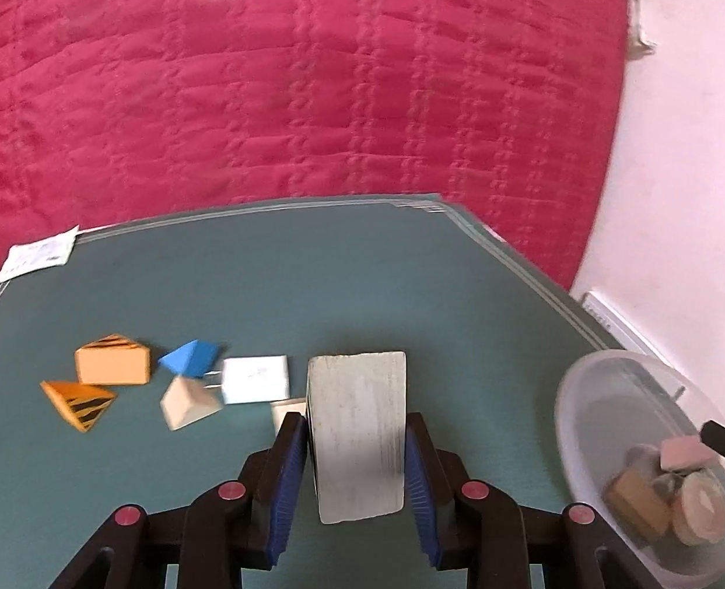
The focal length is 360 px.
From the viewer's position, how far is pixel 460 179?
66.0 cm

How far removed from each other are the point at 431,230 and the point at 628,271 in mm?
654

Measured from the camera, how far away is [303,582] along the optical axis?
14.1 cm

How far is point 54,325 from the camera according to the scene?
276mm

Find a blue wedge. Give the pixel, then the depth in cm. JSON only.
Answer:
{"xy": [191, 356], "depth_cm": 22.8}

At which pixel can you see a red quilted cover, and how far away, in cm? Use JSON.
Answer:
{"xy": [267, 64], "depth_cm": 45.8}

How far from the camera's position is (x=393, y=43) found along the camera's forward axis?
1.605 ft

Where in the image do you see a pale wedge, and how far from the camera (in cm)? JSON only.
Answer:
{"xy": [189, 409], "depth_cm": 21.1}

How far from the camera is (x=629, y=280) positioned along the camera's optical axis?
0.76 m

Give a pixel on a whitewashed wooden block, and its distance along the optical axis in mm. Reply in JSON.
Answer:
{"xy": [358, 431], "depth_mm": 105}

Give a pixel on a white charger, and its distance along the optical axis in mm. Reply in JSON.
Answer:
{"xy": [256, 379], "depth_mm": 231}

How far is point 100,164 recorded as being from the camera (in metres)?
0.44

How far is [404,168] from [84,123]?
559 millimetres

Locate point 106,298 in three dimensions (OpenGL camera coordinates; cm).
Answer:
(-27.9, 0.2, -32.1)

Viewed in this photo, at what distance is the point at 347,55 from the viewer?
48.3 centimetres

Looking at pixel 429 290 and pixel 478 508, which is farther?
pixel 429 290

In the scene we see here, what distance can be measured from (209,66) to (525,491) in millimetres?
631

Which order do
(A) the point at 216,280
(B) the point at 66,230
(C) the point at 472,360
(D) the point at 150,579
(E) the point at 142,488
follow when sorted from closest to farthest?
(D) the point at 150,579
(E) the point at 142,488
(C) the point at 472,360
(A) the point at 216,280
(B) the point at 66,230

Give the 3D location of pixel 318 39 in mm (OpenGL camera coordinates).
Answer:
(-65, 401, -456)

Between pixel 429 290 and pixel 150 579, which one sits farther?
pixel 429 290

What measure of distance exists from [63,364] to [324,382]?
0.29 metres

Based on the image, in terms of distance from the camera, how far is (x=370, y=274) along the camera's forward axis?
0.40 metres

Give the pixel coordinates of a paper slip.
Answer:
[40,257]
